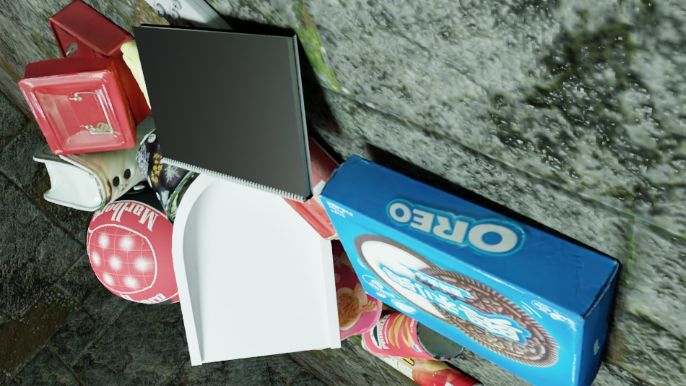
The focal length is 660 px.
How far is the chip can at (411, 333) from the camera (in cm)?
88.8
